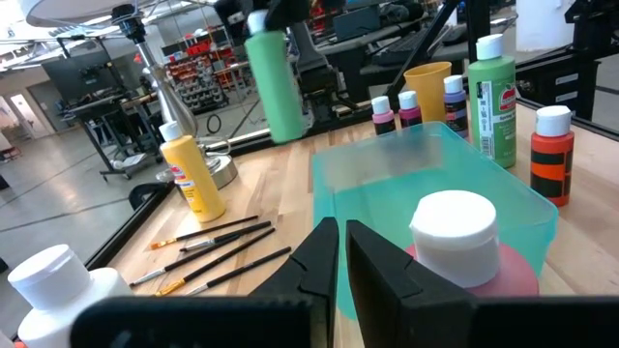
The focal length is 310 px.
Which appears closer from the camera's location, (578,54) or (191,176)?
(191,176)

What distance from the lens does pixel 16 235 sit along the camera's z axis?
2.742 metres

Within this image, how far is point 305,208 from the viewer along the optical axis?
1.564 feet

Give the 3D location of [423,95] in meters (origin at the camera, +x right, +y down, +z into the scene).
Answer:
(0.201, -0.149, 0.565)

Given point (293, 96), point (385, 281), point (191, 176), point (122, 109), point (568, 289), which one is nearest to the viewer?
point (385, 281)

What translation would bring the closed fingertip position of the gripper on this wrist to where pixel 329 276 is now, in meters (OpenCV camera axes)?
(-0.006, 0.002, -0.043)

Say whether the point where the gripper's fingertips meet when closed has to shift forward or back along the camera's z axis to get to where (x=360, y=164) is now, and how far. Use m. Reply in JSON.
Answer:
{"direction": "forward", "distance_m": 0.352}

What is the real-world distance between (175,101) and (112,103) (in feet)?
11.643

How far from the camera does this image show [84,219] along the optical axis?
2598 millimetres

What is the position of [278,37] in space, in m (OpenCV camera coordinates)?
(-0.041, -0.166, 0.371)

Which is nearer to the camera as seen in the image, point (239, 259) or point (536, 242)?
point (536, 242)

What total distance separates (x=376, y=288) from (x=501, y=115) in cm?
38.1

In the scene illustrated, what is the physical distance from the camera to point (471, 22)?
0.671 meters

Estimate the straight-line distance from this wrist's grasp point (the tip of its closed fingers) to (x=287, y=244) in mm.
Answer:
316

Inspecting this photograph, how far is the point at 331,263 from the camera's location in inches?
2.87

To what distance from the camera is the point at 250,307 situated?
3.6cm

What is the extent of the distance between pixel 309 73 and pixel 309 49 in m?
0.051

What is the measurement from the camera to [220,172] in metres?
0.618

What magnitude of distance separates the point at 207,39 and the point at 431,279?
4.746 metres

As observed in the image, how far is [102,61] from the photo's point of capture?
3.512 m

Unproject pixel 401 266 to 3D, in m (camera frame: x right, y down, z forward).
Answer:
(0.020, 0.020, 0.071)

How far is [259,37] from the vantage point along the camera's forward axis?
0.367 m

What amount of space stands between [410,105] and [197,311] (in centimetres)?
50.5

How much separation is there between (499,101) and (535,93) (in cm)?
50.8

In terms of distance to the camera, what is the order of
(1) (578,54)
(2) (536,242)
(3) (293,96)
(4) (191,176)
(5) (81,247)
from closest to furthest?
(2) (536,242)
(3) (293,96)
(4) (191,176)
(1) (578,54)
(5) (81,247)

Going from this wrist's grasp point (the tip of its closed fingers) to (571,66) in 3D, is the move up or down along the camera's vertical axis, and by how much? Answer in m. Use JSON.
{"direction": "up", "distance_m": 0.278}

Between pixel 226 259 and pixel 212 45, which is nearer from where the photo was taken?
pixel 226 259
